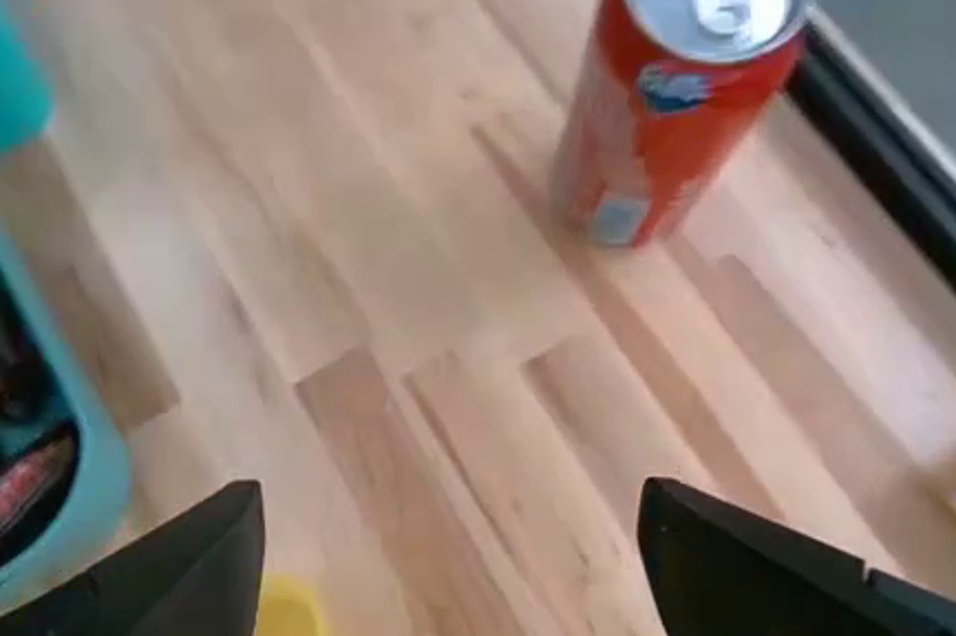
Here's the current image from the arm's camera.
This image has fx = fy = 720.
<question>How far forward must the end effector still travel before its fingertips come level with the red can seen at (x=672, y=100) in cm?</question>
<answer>14.6 cm</answer>
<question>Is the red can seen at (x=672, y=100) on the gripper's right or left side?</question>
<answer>Right</answer>
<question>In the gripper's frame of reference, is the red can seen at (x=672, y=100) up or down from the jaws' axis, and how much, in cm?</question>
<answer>6.1 cm up</answer>
